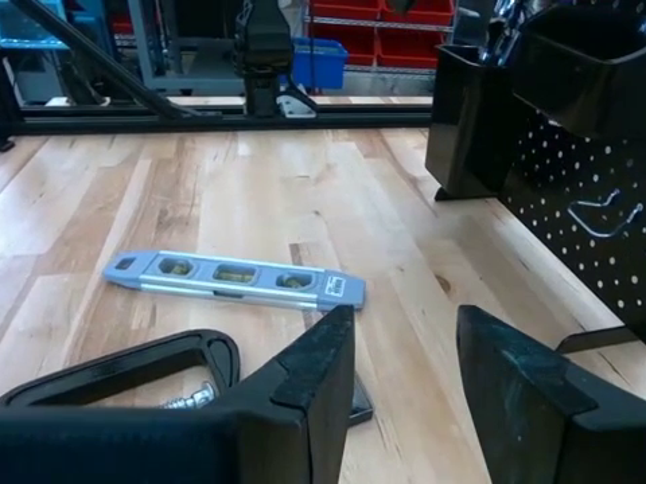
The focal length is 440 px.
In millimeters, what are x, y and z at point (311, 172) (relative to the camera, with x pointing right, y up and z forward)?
(-14, 93, 591)

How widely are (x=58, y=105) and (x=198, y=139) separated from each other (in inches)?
10.62

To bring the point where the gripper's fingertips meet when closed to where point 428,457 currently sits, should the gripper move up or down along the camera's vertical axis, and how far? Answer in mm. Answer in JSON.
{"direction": "down", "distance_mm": 114}

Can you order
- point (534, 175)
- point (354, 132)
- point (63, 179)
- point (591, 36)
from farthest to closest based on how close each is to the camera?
point (354, 132)
point (63, 179)
point (534, 175)
point (591, 36)

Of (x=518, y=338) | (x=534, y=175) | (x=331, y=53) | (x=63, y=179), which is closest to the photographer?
(x=518, y=338)

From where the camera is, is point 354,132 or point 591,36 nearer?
point 591,36

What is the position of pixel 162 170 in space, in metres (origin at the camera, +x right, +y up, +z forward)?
(-0.207, 0.093, 0.586)

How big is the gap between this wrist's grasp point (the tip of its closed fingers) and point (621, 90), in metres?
0.191

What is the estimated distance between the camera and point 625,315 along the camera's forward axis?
0.331 m

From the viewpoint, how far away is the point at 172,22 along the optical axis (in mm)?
2995

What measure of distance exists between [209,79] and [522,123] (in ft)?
8.359

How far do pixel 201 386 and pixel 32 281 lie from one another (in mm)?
201

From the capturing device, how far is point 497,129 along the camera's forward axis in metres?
0.414

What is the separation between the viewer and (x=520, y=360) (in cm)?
7.0

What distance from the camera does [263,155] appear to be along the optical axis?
637mm

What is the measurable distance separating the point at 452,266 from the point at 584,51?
21.7cm

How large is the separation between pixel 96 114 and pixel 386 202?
0.482m

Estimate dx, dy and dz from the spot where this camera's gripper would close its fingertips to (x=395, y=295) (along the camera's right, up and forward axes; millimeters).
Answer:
(44, -29, 280)

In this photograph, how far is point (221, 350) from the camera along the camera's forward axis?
0.317 meters

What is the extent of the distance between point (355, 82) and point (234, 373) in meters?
3.531

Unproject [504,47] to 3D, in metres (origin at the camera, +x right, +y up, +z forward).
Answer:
(0.159, 0.171, 0.366)

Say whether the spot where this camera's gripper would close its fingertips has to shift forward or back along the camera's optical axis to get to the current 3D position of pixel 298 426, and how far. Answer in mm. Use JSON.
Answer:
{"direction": "back", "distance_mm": 56}

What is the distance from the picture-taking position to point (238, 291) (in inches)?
14.62

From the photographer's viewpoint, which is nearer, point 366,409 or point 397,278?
point 366,409

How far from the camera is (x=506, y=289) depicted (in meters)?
0.394

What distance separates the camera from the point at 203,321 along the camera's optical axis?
35.8 centimetres

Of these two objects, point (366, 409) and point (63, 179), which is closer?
point (366, 409)
